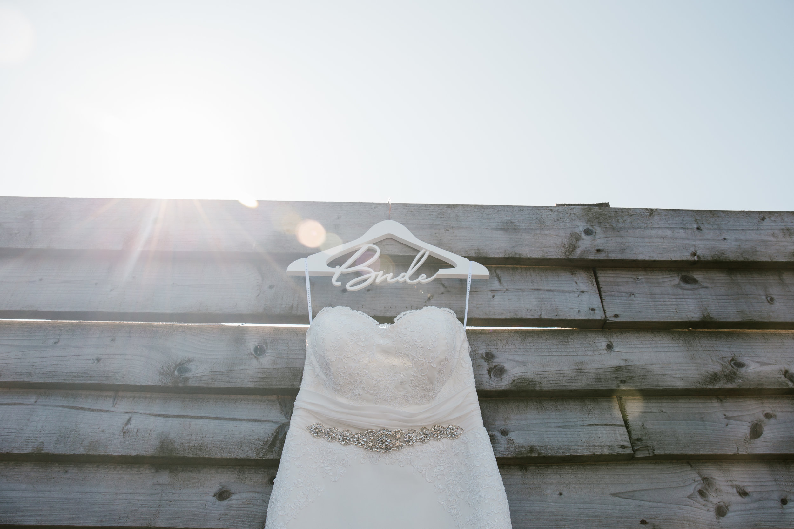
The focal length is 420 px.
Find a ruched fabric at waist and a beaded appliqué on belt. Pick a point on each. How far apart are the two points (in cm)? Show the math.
Ruched fabric at waist: at (385, 415), depth ≈ 81.5 cm
Beaded appliqué on belt: at (385, 437), depth ≈ 80.6 cm
Offset in the image plane ≈ 3.8 cm
Depth offset = 81.5 − 80.6 = 0.9 cm
Total distance = √(offset in the image plane² + depth offset²) = √(3.8² + 0.9²) = 3.9 cm
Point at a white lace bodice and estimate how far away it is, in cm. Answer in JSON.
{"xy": [386, 357], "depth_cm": 85.2}
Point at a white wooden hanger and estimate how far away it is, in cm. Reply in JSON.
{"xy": [372, 276], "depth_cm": 96.9}
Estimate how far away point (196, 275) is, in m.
1.066
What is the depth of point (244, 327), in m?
1.026
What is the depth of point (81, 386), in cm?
96.7
